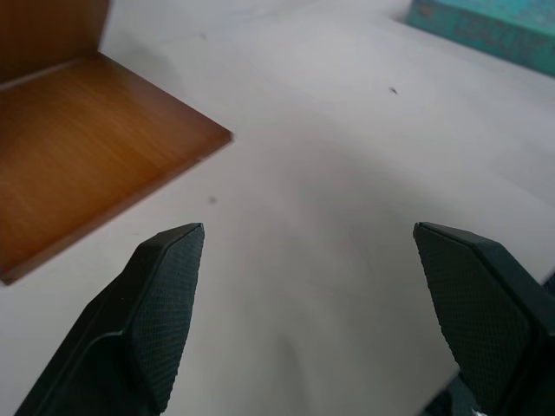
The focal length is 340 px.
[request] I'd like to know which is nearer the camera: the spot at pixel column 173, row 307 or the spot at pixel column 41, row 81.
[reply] The spot at pixel column 173, row 307
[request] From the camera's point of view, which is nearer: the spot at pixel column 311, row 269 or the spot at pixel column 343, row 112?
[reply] The spot at pixel column 311, row 269
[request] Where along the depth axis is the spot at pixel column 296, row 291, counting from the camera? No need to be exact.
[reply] 17 cm
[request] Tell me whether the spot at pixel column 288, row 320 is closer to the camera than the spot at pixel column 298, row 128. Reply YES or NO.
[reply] YES
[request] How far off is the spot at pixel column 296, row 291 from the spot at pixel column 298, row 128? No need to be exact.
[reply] 13 cm
